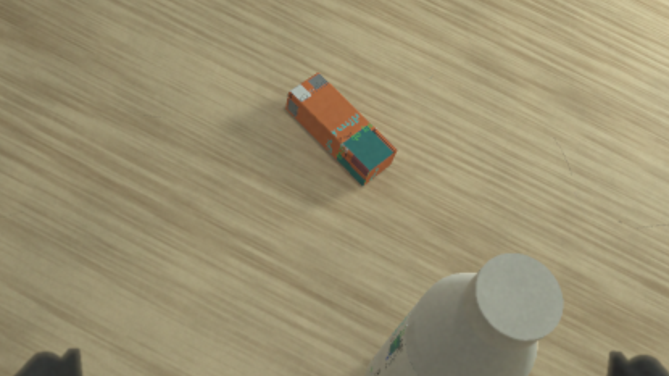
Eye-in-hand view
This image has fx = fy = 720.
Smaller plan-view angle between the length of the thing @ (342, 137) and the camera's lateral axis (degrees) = 47°
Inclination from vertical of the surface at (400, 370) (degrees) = 0°
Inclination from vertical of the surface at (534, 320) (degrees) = 90°
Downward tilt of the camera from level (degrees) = 60°
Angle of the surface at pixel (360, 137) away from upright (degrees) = 90°
